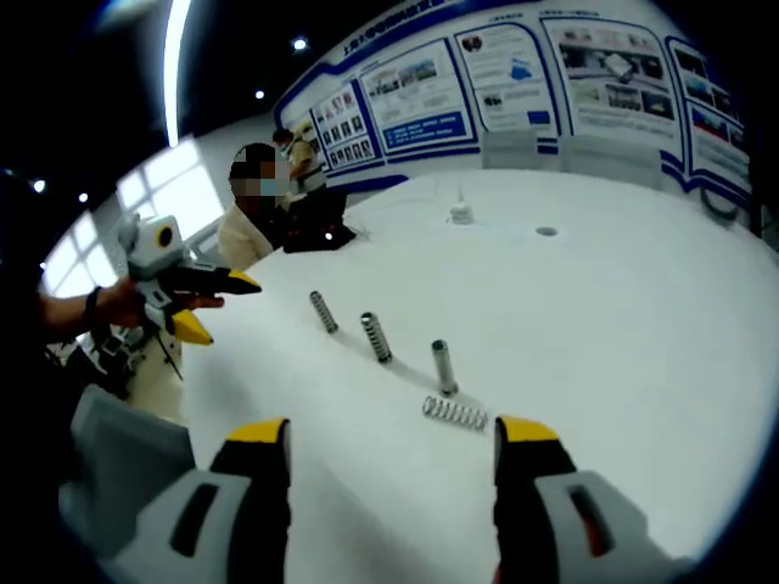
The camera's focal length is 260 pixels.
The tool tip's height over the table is 6.7 cm.
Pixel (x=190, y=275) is 14.5 cm above the table.
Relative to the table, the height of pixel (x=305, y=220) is 7.1 cm.
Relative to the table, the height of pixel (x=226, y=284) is 11.1 cm.
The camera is 18.7 cm above the table.
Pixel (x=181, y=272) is 15.5 cm above the table.
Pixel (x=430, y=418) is 0.0 cm above the table.
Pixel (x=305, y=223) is 6.4 cm above the table.
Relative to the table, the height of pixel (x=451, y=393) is 0.0 cm.
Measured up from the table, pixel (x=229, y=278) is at 11.6 cm.
